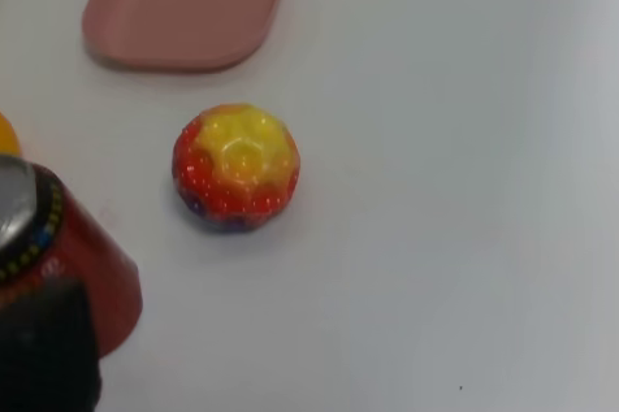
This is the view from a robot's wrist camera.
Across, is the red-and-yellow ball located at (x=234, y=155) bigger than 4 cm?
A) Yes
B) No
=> A
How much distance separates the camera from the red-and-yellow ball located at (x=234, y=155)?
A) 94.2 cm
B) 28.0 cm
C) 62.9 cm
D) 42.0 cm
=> D
